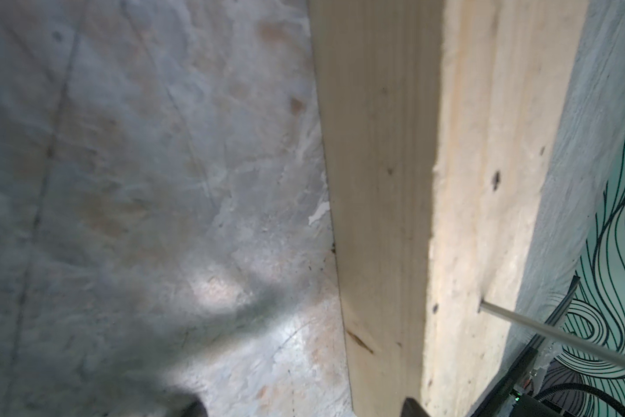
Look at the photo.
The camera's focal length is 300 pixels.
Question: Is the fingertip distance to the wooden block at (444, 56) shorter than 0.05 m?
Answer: nope

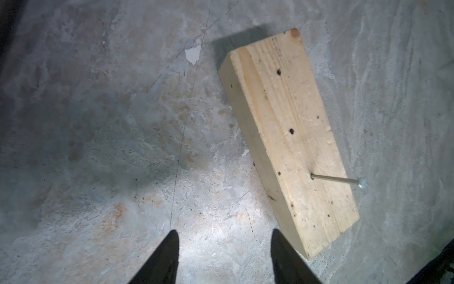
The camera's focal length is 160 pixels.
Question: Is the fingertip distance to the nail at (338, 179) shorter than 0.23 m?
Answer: yep

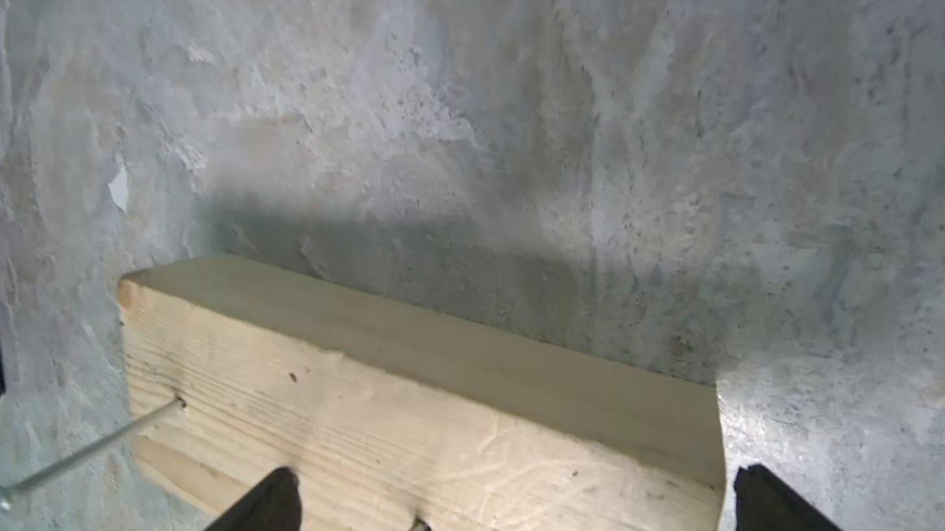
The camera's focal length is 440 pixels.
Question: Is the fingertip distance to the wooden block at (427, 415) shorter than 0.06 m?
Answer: yep

